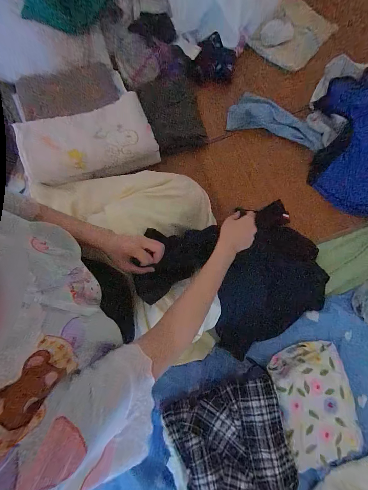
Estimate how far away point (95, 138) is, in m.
0.58
